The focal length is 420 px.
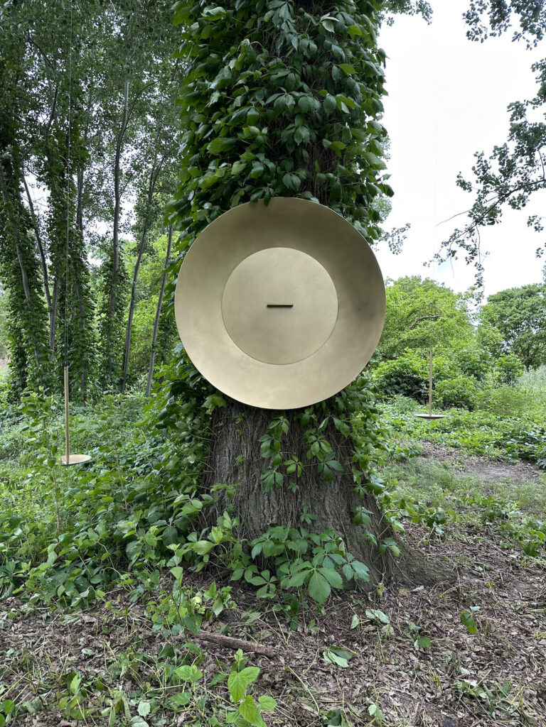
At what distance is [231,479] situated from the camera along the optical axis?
1.98m

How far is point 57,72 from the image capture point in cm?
627

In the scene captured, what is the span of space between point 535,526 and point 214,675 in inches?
83.5

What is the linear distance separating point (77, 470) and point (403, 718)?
276cm

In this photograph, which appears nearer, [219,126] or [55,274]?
[219,126]

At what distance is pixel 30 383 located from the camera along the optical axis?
766 centimetres

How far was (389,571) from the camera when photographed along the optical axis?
6.63 feet

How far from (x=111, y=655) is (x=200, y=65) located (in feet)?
8.34

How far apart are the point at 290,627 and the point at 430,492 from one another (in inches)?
87.7

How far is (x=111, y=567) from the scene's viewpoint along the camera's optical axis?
6.27 feet

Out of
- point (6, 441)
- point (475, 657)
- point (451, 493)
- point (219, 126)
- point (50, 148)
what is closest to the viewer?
point (475, 657)

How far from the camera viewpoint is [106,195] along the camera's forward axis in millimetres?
8805

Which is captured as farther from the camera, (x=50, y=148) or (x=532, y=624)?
(x=50, y=148)

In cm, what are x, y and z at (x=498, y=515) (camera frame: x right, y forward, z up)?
(151, 282, -102)

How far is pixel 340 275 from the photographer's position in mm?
1857

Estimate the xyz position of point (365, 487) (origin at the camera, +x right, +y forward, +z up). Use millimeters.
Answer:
(453, 2062, -610)

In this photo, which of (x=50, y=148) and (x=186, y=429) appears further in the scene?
(x=50, y=148)

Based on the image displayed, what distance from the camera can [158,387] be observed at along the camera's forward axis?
7.86 feet

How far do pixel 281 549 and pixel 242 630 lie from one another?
324 mm

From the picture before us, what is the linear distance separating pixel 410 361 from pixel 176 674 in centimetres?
1022

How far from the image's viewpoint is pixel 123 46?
4.45m

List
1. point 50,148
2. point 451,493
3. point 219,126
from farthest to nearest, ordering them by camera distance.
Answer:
1. point 50,148
2. point 451,493
3. point 219,126

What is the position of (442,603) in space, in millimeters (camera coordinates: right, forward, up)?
(762, 1886, -1082)
